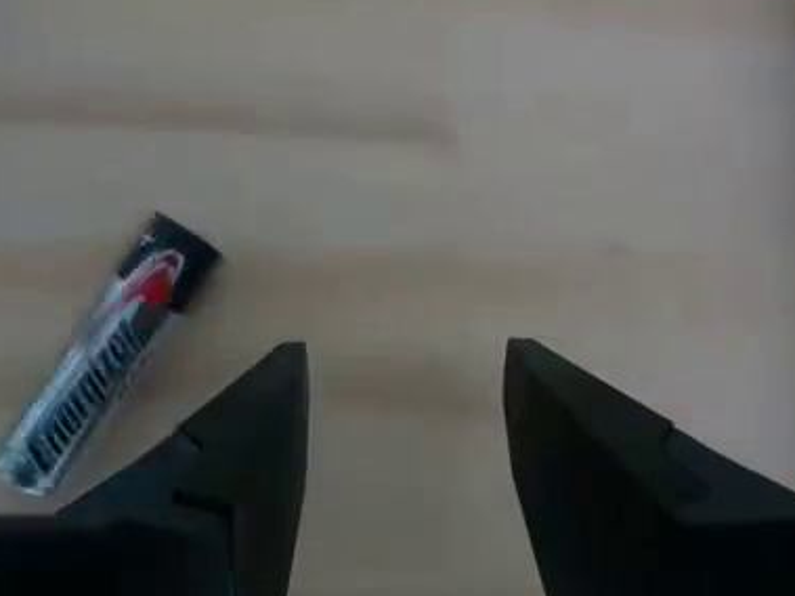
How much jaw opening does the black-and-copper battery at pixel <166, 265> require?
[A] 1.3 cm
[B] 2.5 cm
[A]
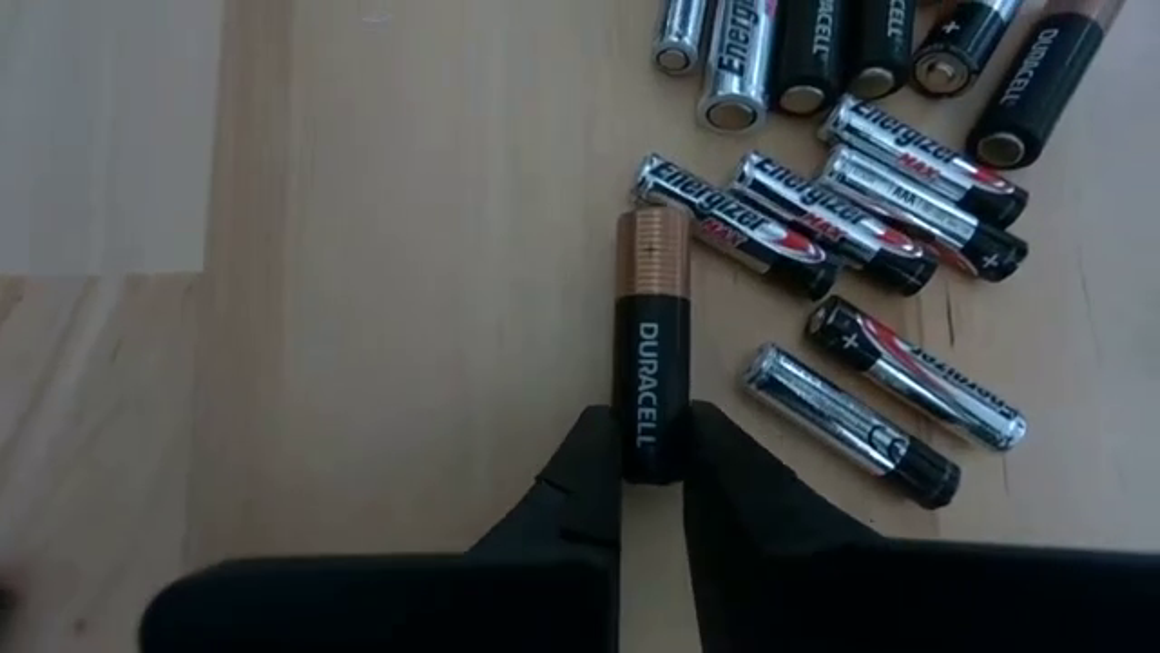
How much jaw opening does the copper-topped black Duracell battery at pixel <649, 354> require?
1.3 cm
